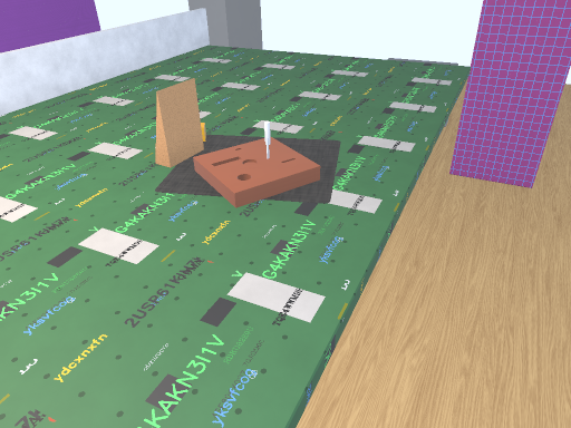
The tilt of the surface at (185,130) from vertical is 0 degrees.
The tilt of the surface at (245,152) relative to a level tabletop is 1 degree.
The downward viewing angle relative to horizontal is 32 degrees.
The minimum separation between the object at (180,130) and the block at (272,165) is 5.3 centimeters.
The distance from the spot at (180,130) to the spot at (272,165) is 21.6 centimeters.
